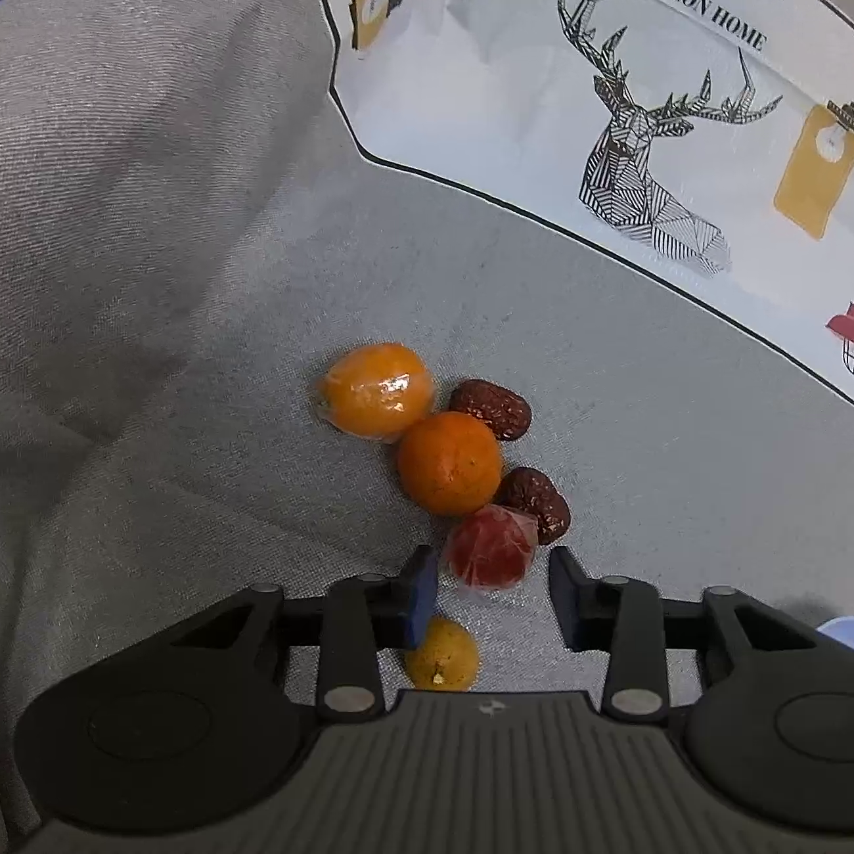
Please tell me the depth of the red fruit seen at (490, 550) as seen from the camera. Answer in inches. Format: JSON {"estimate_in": 6.6}
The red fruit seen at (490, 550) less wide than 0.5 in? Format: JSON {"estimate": false}
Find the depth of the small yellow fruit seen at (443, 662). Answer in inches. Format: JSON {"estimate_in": 5.9}
